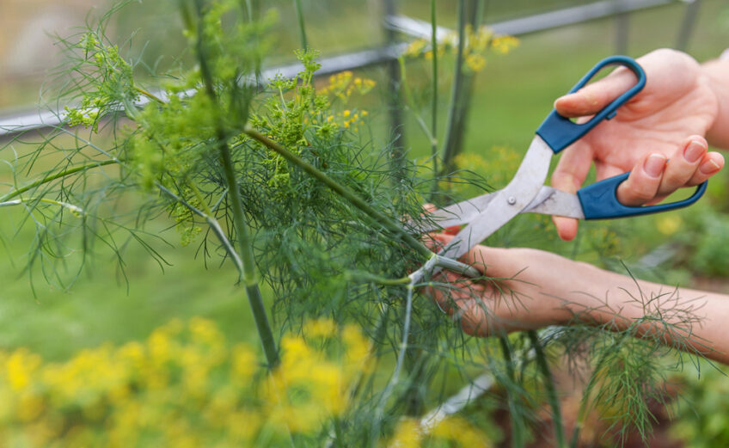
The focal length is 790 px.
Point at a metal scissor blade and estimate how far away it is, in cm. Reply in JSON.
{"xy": [505, 200], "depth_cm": 58.5}
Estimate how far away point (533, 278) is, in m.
0.60
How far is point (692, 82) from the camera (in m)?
0.69
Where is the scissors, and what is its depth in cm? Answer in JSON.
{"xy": [536, 177], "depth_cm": 58.6}
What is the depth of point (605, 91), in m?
0.60
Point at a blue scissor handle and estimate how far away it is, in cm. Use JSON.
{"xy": [613, 208], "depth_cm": 59.2}
